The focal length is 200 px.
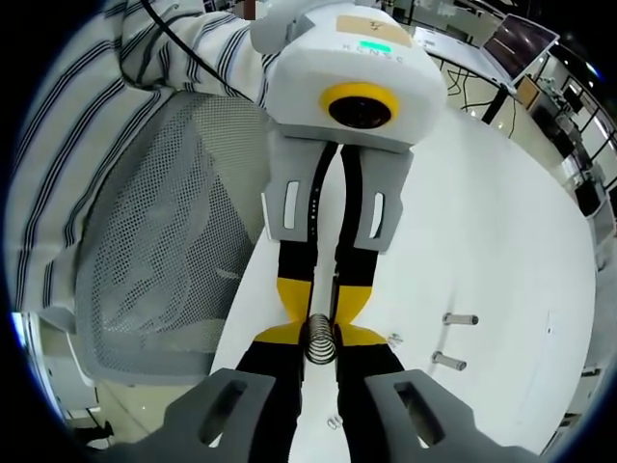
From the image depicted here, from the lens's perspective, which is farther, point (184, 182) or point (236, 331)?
point (236, 331)

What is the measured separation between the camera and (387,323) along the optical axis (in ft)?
0.691

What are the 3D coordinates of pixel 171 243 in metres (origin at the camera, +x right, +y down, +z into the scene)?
(-0.162, 0.009, 0.186)

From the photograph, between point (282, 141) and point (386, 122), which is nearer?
point (386, 122)

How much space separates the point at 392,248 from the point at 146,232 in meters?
0.283

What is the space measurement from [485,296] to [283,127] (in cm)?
31.9

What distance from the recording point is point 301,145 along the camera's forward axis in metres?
0.105

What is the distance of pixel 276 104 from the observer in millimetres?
70

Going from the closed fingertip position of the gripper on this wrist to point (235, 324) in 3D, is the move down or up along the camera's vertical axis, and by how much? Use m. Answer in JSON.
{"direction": "down", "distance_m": 0.045}

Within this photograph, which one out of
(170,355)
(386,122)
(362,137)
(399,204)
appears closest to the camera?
(386,122)

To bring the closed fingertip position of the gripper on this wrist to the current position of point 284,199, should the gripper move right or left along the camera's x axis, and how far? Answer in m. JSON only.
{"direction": "left", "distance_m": 0.022}

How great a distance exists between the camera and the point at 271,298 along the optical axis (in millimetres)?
226

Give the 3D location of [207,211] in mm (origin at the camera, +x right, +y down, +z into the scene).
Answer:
(-134, -30, 226)

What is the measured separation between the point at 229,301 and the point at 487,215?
1.413 feet

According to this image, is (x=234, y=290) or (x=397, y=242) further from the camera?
(x=234, y=290)

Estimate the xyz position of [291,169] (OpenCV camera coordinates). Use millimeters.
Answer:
(-14, -37, 108)

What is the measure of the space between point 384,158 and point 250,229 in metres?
0.228

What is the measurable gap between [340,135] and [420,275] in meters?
0.205

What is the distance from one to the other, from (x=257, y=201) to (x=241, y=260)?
0.296 feet

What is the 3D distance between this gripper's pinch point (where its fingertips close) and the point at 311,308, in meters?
0.097

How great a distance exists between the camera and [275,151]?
10.6 centimetres

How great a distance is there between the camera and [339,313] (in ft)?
0.396

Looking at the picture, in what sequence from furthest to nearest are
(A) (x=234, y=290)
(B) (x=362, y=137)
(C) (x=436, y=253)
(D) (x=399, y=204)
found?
(A) (x=234, y=290) > (C) (x=436, y=253) > (D) (x=399, y=204) > (B) (x=362, y=137)

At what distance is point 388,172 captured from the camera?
0.355 feet

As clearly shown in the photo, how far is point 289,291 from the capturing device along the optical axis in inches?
4.65

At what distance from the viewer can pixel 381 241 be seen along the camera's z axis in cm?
11.5

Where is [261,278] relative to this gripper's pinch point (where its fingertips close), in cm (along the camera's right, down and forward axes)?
(-6.9, -1.1, 10.8)
